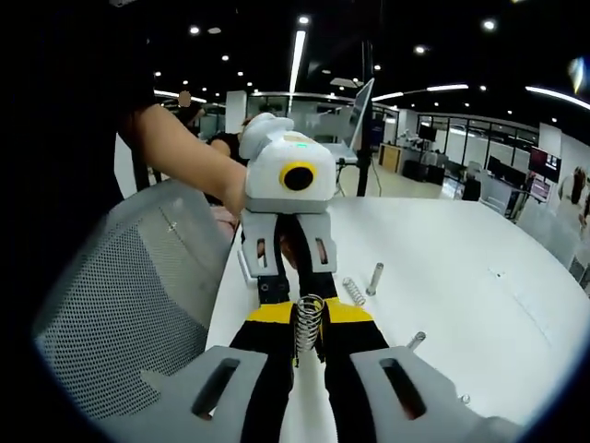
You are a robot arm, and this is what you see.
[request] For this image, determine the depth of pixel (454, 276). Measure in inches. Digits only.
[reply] 11.8
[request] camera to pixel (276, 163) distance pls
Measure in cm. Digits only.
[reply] 13.5
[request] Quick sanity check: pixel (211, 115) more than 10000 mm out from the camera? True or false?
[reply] false
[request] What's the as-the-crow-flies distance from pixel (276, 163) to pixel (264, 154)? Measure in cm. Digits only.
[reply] 1.2
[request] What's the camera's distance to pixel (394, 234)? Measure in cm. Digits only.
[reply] 45.4
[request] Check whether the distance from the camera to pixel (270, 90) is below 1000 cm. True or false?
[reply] true
